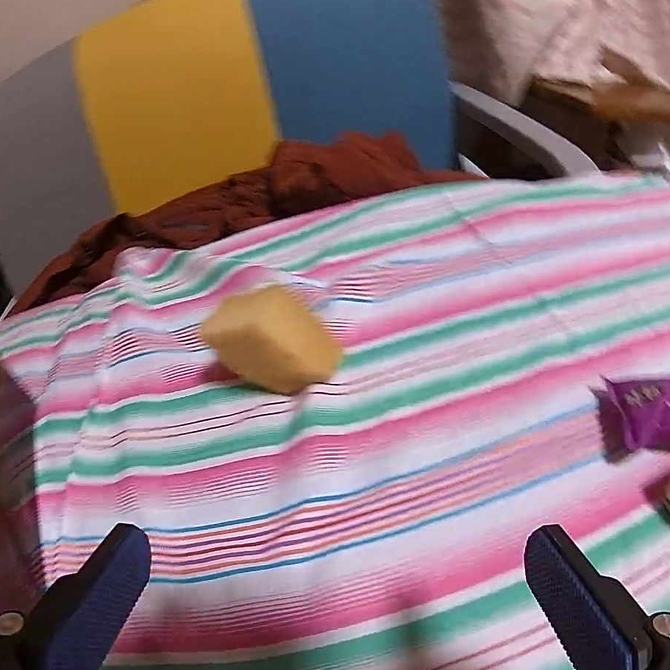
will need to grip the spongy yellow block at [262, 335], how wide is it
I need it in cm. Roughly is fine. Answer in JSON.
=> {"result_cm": 7}
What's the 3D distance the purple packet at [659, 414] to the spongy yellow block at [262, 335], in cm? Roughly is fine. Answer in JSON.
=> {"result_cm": 22}
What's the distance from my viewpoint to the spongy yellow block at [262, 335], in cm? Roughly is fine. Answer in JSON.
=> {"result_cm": 24}
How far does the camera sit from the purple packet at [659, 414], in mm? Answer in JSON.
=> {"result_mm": 199}
